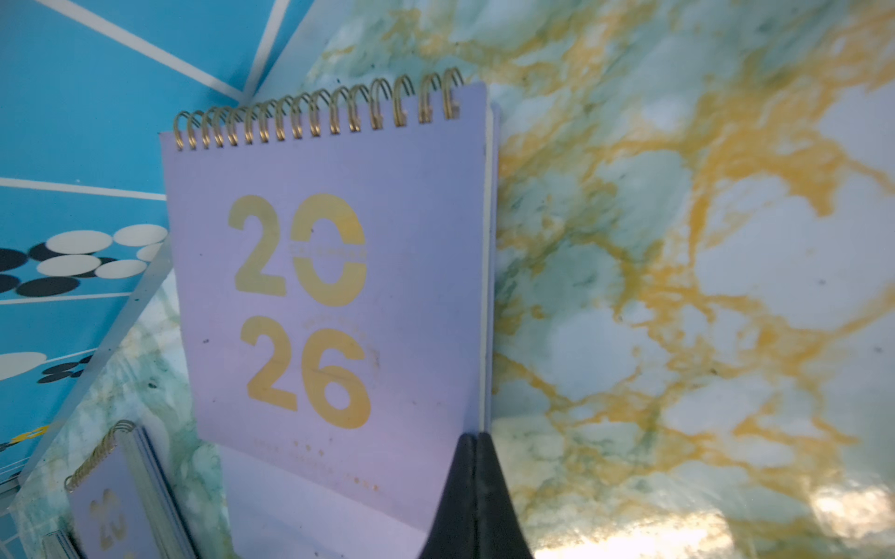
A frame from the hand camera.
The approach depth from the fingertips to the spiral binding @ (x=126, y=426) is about 8.4 cm.
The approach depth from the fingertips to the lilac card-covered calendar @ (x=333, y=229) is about 3.2 cm.
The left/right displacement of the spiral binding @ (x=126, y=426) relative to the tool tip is 23.5 cm to the left.
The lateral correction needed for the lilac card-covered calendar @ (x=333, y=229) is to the left.
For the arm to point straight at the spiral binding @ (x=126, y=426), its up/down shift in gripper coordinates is 9.5 cm down.
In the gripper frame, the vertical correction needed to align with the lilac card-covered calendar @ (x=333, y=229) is 5.5 cm up.
